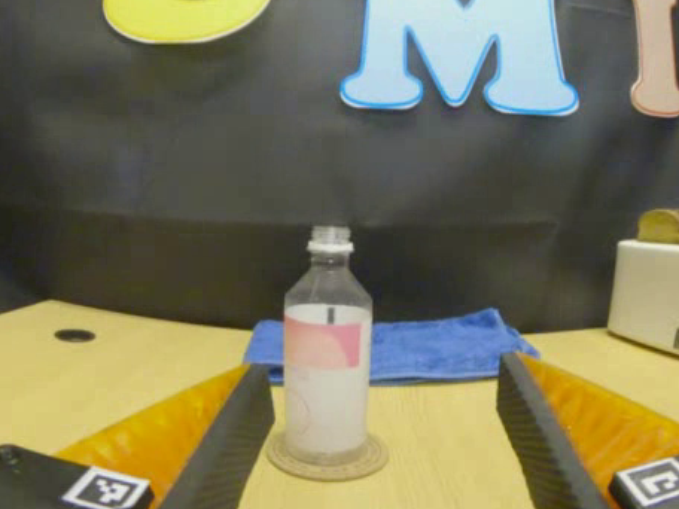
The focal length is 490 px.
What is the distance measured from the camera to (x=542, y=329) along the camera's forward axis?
0.702 m

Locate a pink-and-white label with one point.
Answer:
(326,344)

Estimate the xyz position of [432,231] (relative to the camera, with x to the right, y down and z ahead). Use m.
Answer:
(0.133, -0.035, 0.673)

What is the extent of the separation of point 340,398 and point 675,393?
0.374 metres

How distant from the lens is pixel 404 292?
691mm

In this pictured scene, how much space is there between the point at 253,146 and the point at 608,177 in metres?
0.554

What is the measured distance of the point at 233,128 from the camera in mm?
653

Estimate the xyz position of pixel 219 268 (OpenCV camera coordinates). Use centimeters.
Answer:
(-17.5, 2.8, 68.8)

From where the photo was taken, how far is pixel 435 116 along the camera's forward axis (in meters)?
0.650

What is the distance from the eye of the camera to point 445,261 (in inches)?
26.86

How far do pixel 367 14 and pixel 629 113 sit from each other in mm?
475

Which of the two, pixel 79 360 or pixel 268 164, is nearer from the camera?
pixel 79 360

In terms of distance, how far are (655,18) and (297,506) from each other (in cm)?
97.7

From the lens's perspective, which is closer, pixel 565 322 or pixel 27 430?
pixel 27 430

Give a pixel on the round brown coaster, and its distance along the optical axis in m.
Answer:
(370,465), 0.338 m

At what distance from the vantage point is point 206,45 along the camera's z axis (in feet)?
2.098

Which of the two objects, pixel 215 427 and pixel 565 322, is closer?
pixel 215 427

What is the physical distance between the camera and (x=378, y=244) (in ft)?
2.218

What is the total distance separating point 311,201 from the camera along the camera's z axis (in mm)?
663
